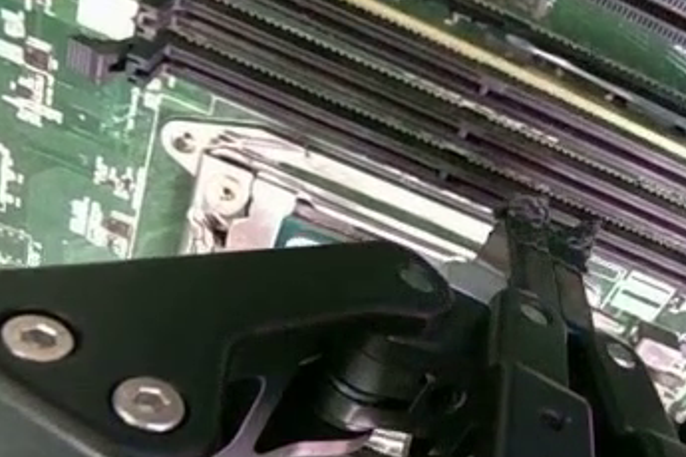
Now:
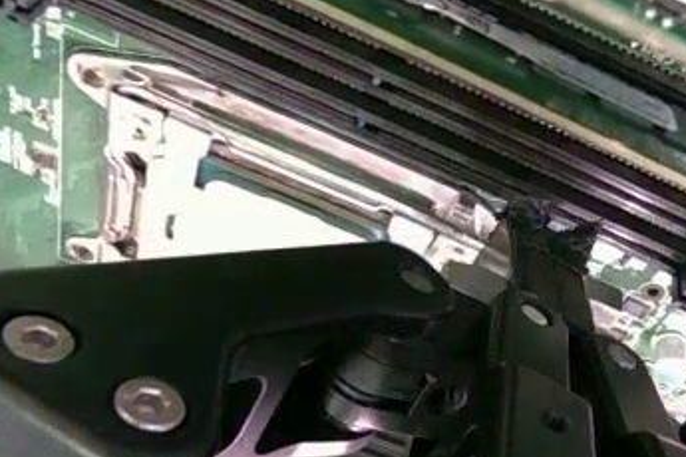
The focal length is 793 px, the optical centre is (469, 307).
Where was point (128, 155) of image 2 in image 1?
[209, 219]
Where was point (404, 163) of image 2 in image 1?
[479, 217]
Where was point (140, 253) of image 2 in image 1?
hidden
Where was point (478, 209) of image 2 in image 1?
hidden
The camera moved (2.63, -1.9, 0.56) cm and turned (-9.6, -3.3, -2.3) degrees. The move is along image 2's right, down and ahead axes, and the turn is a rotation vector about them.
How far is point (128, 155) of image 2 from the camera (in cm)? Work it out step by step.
Match in image 1: (209, 219)
Lens distortion: small
Without the rotation = (209, 219) rotated by (9.6, 3.3, 2.3) degrees = (257, 74)
Shift in x = 257 - 128 = 129 px
Pixels from centre = 257 - 469 = -212 px
Depth = (focal length * move right - pixels from centre * move ahead) / shift = (793 * 2.63 - (-212) * 0.56) / 129 = (2085.59 - (-118.72)) / 129 = 2204.31 / 129 = 17.1 cm
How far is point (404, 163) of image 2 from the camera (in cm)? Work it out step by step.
Match in image 1: (479, 217)
Lens distortion: small
Without the rotation = (479, 217) rotated by (9.6, 3.3, 2.3) degrees = (532, 80)
Shift in x = 532 - 404 = 128 px
Pixels from centre = 532 - 469 = 63 px
Depth = (focal length * move right - pixels from centre * move ahead) / shift = (793 * 2.63 - 63 * 0.56) / 128 = (2085.59 - 35.28) / 128 = 2050.31 / 128 = 16.0 cm
